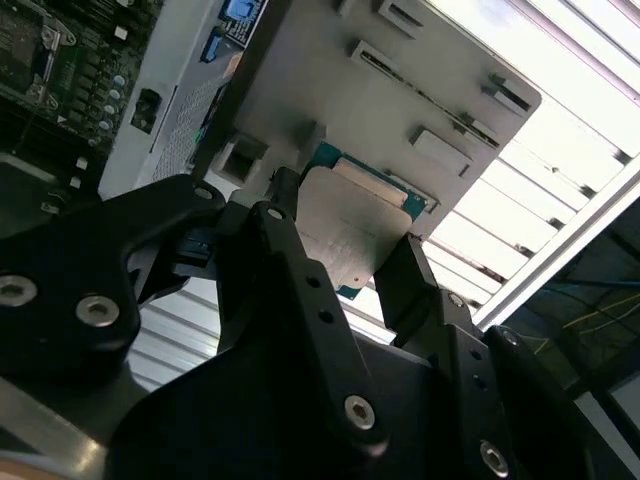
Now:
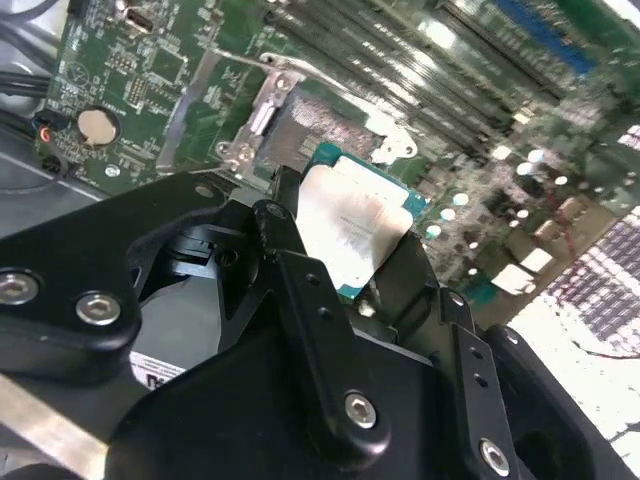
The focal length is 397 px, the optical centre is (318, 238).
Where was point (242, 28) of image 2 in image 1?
out of view
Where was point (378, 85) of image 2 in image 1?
out of view
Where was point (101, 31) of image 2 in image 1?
out of view
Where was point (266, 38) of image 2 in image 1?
out of view
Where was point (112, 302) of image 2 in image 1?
on the gripper
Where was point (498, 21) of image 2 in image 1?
out of view
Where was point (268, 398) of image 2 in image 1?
on the gripper
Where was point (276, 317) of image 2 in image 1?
on the gripper
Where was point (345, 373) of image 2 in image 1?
on the gripper
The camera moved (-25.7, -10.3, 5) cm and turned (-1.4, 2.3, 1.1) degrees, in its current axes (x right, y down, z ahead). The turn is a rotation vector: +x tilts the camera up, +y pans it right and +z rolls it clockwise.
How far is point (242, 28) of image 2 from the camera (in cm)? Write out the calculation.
Match in image 1: out of view, so can't triangulate
Estimated depth ≈ 20.1 cm
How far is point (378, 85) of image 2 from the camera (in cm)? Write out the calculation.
Match in image 1: out of view, so can't triangulate
Estimated depth ≈ 21.5 cm
